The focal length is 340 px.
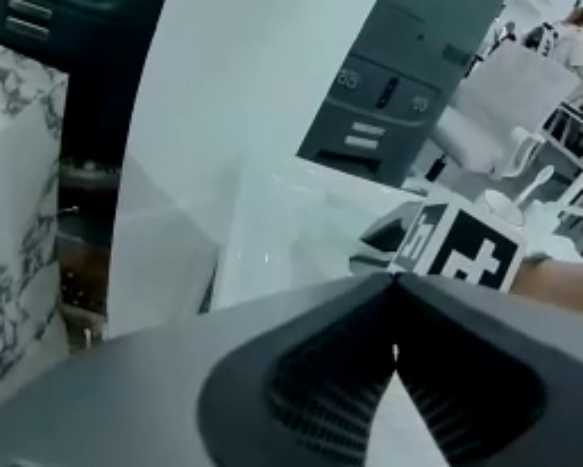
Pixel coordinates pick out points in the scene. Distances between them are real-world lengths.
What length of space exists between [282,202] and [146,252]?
0.292m

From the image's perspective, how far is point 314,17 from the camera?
1.053ft

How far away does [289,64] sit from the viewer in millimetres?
363

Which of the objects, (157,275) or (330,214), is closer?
(330,214)

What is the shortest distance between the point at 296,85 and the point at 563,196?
0.445 m

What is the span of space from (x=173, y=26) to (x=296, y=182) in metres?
0.233

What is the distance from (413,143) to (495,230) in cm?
75.4

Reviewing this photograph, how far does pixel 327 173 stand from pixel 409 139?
51.1 cm

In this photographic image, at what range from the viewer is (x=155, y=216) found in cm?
52.6

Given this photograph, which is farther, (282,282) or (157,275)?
(157,275)

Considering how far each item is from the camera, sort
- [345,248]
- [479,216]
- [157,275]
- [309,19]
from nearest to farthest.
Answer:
1. [479,216]
2. [309,19]
3. [345,248]
4. [157,275]

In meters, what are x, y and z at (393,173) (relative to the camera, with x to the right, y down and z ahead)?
(0.289, -0.164, 0.947)

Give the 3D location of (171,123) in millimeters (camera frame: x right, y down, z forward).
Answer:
(-154, -128, 418)

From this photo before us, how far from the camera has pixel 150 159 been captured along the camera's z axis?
45.6 centimetres

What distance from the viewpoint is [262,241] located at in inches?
13.92

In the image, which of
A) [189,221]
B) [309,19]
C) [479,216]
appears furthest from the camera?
[189,221]

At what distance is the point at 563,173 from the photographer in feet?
8.597

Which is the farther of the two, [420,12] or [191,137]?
[420,12]

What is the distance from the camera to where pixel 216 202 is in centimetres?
51.0

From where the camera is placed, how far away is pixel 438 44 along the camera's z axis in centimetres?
65.1

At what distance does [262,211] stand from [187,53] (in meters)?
0.196

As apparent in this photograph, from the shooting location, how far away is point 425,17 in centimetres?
58.8

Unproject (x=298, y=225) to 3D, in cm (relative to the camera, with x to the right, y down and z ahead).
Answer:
(0.7, -0.9, 39.9)
